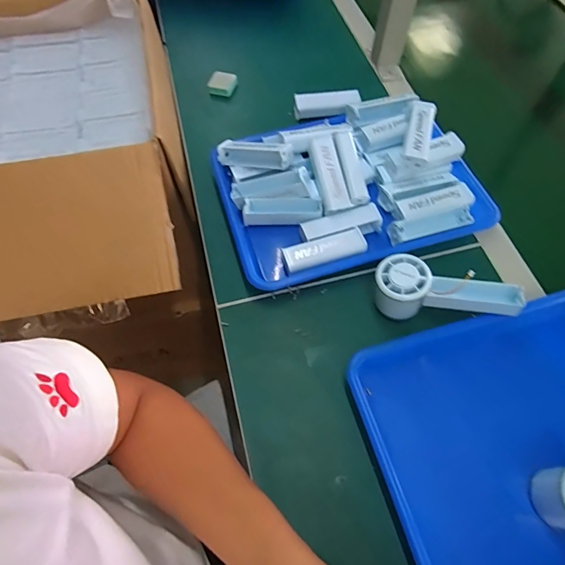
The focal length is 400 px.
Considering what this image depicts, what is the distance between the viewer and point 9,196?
43.5 centimetres

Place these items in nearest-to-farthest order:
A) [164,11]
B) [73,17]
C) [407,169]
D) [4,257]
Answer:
1. [4,257]
2. [407,169]
3. [73,17]
4. [164,11]

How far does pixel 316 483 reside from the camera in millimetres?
388

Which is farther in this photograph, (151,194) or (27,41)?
(27,41)

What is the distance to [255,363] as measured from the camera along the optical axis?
445mm

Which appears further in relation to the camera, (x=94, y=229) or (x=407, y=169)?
(x=407, y=169)

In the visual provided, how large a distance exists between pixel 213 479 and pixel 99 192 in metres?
0.334

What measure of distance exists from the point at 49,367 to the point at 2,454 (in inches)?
3.30

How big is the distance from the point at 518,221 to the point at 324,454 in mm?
968

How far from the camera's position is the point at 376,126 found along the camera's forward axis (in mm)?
549

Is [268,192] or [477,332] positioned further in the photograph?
[268,192]

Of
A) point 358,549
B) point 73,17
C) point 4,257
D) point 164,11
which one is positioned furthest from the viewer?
point 164,11

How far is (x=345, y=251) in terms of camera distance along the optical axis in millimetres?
484

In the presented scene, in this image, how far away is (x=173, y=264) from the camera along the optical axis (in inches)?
18.43

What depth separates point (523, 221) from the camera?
3.502ft

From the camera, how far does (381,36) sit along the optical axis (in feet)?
2.119

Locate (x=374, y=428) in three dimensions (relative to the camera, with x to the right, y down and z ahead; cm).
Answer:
(9.5, 15.2, 41.1)

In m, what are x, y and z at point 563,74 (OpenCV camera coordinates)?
(0.637, -0.471, 0.899)

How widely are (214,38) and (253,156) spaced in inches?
19.89

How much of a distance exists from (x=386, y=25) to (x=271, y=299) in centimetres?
48.7

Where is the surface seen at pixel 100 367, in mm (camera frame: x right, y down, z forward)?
(-146, 68, 320)

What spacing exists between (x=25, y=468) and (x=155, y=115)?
1.366 feet

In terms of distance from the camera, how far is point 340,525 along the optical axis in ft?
1.220
